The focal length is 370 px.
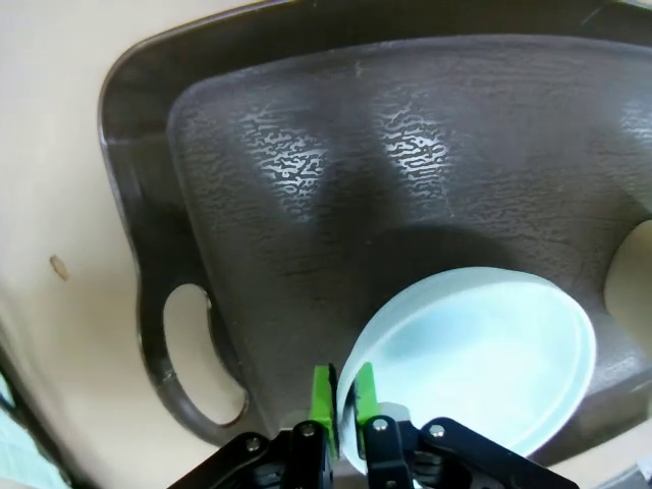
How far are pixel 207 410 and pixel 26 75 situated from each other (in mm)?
197

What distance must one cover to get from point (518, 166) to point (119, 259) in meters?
0.187

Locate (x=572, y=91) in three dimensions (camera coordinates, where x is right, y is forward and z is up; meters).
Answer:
(0.120, 0.136, 0.077)

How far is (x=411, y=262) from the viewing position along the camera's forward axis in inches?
6.43

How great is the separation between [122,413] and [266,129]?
18.5cm

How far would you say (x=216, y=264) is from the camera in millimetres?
157

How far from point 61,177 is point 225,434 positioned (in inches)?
6.51

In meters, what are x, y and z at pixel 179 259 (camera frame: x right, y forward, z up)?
(-0.061, 0.154, -0.003)

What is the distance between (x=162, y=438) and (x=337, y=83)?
0.224 metres

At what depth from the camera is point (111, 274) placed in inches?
6.08

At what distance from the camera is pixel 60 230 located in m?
0.143

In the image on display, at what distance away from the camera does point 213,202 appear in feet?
0.479

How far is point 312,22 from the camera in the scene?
4.59 inches

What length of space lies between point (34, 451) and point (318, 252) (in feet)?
0.924

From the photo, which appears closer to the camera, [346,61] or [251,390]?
[346,61]

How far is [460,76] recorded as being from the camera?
0.133 m

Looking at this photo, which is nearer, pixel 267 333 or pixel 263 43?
pixel 263 43

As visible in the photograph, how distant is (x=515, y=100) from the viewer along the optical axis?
13.7 cm

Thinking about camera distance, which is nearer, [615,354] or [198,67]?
[198,67]

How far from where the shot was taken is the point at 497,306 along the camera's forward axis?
0.147 meters

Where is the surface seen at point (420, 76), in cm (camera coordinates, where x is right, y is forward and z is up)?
(4.0, 13.2, 7.0)
